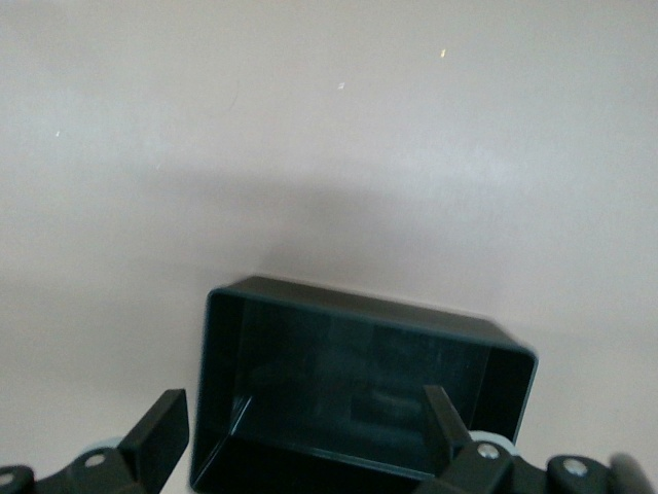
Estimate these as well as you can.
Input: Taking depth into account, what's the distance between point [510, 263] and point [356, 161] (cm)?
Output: 21.0
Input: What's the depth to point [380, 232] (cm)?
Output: 46.2
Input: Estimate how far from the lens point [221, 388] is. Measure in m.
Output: 0.480
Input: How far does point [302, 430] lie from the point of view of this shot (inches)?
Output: 20.4
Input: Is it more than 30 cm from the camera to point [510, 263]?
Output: Yes.
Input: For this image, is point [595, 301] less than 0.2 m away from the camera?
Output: No.
